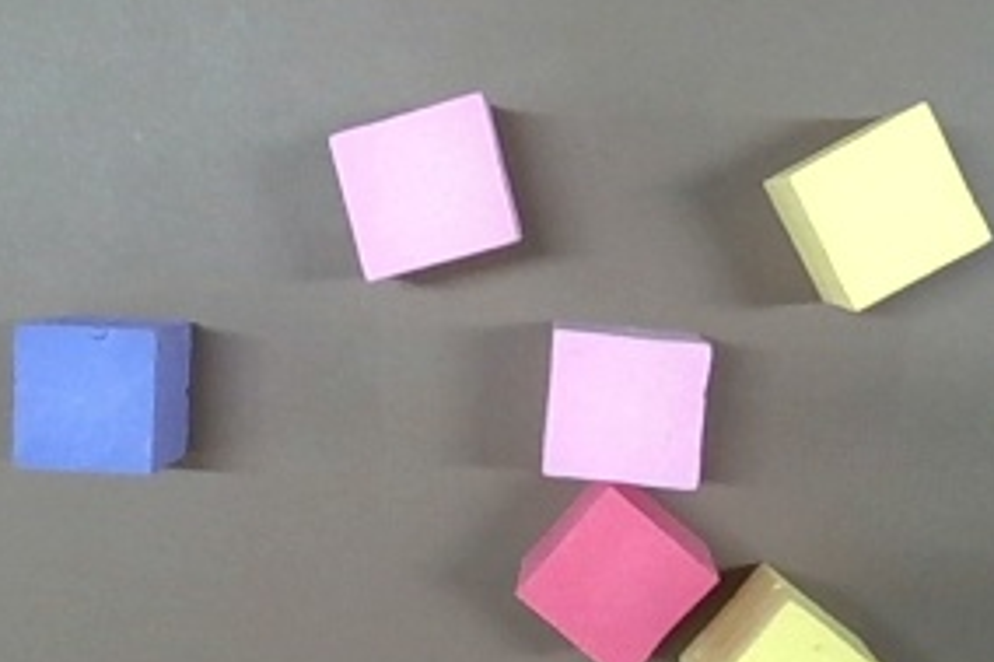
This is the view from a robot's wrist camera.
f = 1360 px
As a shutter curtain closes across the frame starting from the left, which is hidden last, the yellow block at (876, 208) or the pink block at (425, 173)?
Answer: the yellow block
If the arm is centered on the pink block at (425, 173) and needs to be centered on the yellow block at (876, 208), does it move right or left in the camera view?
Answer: right
